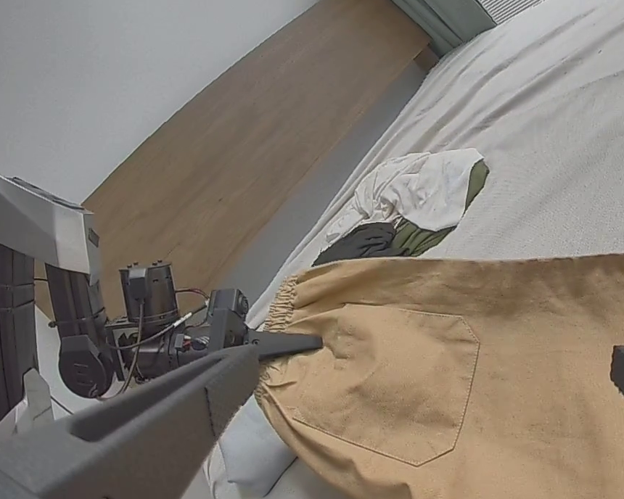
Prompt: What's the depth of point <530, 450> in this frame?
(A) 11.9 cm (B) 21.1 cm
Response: B

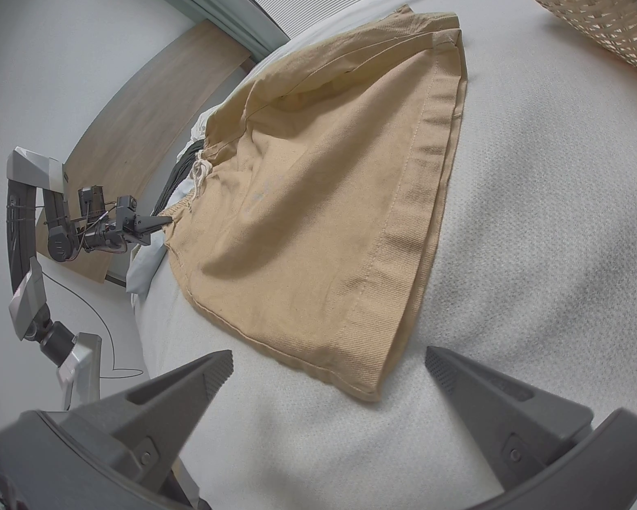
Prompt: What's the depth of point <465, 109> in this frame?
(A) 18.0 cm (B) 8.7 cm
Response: B

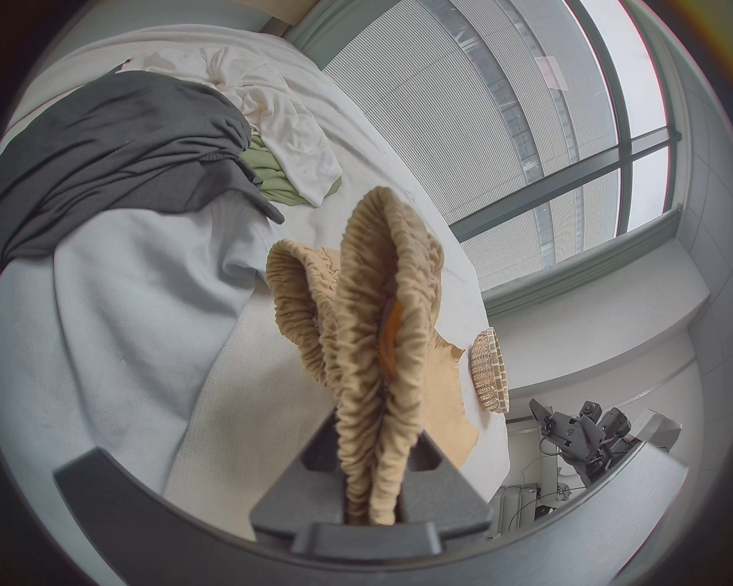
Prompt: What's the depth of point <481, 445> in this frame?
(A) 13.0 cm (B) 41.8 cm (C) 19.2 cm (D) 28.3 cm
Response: B

